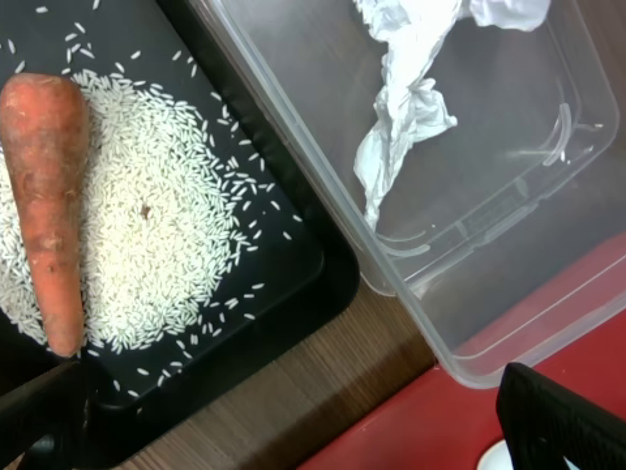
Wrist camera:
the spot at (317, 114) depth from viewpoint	0.239 meters
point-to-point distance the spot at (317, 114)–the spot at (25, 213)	0.157 meters
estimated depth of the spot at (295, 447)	0.283 meters
